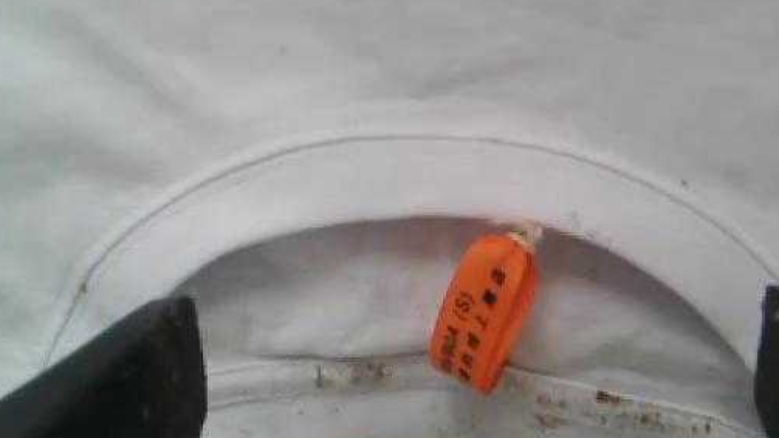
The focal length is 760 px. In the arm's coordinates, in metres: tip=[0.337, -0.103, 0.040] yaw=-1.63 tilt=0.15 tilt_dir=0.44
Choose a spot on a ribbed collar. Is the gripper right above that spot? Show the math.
Ribbed collar: at (443, 172)
Going straight down, the gripper lands at: (489, 266)
Gap right in the image ≈ -0.011 m
Gap up in the image ≈ 0.015 m
Image right, in the arm's axes = (cos(yaw), sin(yaw)) = (cos(-1.63), sin(-1.63)) = (-0.059, -0.998)
Image up, in the arm's axes = (-sin(yaw), cos(yaw)) = (0.998, -0.059)
Move = gap right × image right + gap up × image up = -0.011 × (-0.059, -0.998) + 0.015 × (0.998, -0.059) = (0.016, 0.010) m
New position = tip + move = (0.337, -0.103) + (0.016, 0.010) = (0.353, -0.093) m
Length of the move = √(0.016² + 0.010²) = 0.019 m
Lined up (within 0.02 m)? 0.019 < 0.02, so yes
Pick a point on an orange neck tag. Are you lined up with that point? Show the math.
Orange neck tag: at (483, 310)
Going straight down, the gripper lands at: (489, 266)
Gap right in the image ≈ -0.001 m
Gap up in the image ≈ -0.009 m
Image right, in the arm's axes = (cos(yaw), sin(yaw)) = (cos(-1.63), sin(-1.63)) = (-0.059, -0.998)
Image up, in the arm's axes = (-sin(yaw), cos(yaw)) = (0.998, -0.059)
Move = gap right × image right + gap up × image up = -0.001 × (-0.059, -0.998) + (-0.009) × (0.998, -0.059) = (-0.009, 0.002) m
New position = tip + move = (0.337, -0.103) + (-0.009, 0.002) = (0.328, -0.101) m
Length of the move = √((-0.009)² + 0.002²) = 0.009 m
Lined up (within 0.02 m)? 0.009 < 0.02, so yes
